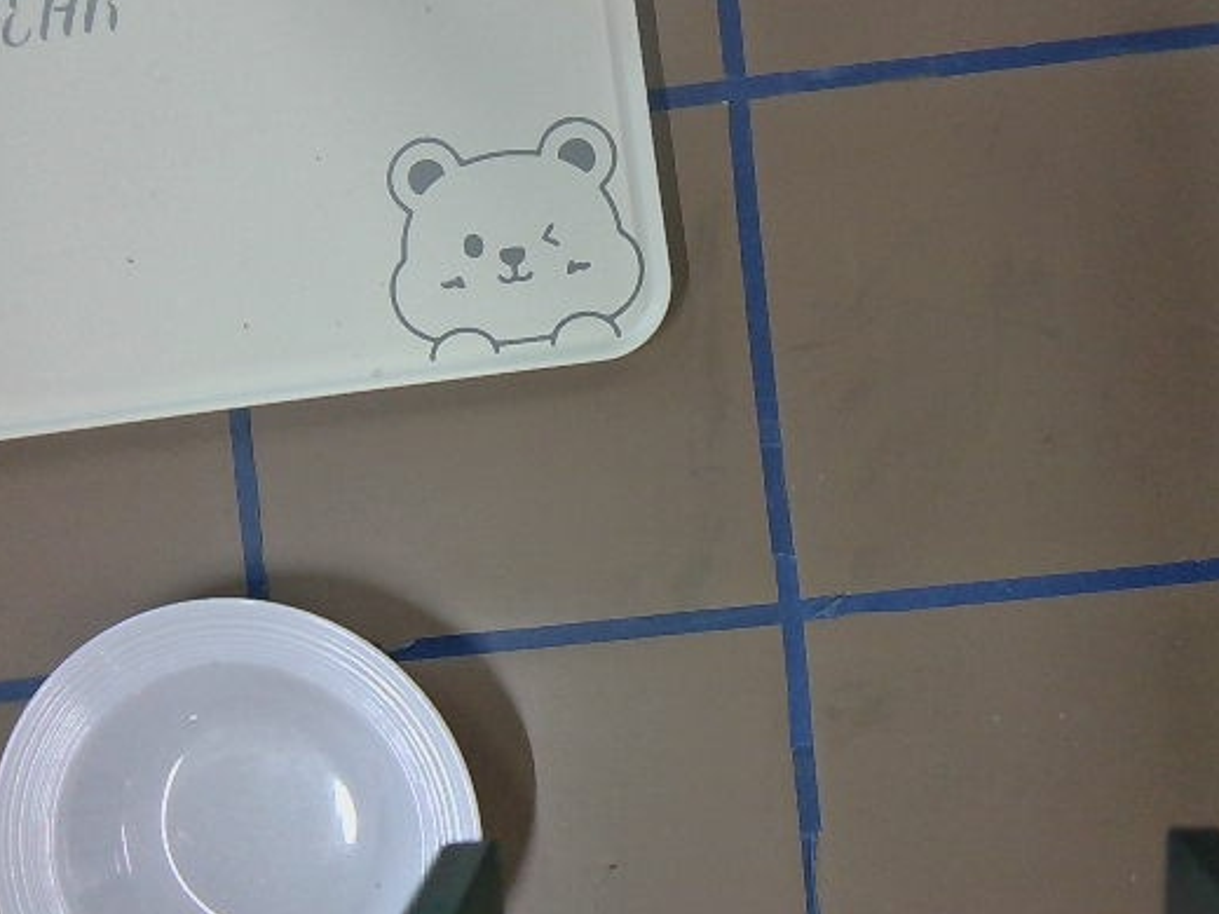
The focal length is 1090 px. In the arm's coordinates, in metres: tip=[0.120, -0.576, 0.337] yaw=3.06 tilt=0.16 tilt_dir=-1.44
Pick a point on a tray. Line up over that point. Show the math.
Tray: pixel (322, 148)
Going straight down, the gripper lands at: (800, 623)
Offset right in the image ≈ -0.215 m
Offset up in the image ≈ 0.220 m
Image right, in the arm's axes = (cos(yaw), sin(yaw)) = (cos(3.06), sin(3.06)) = (-0.997, 0.082)
Image up, in the arm's axes = (-sin(yaw), cos(yaw)) = (-0.082, -0.997)
Move = offset right × image right + offset up × image up = -0.215 × (-0.997, 0.082) + 0.220 × (-0.082, -0.997) = (0.196, -0.237) m
New position = tip + move = (0.120, -0.576) + (0.196, -0.237) = (0.316, -0.813) m
Length of the move = √(0.196² + (-0.237)²) = 0.308 m
Lined up before the move (within 0.02 m)? 0.308 ≥ 0.02, so no
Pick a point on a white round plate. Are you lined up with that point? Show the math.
White round plate: pixel (233, 793)
Going straight down, the gripper lands at: (800, 623)
Offset right in the image ≈ -0.264 m
Offset up in the image ≈ -0.075 m
Image right, in the arm's axes = (cos(yaw), sin(yaw)) = (cos(3.06), sin(3.06)) = (-0.997, 0.082)
Image up, in the arm's axes = (-sin(yaw), cos(yaw)) = (-0.082, -0.997)
Move = offset right × image right + offset up × image up = -0.264 × (-0.997, 0.082) + (-0.075) × (-0.082, -0.997) = (0.269, 0.053) m
New position = tip + move = (0.120, -0.576) + (0.269, 0.053) = (0.389, -0.523) m
Length of the move = √(0.269² + 0.053²) = 0.274 m
Lined up (within 0.02 m)? 0.274 ≥ 0.02, so no
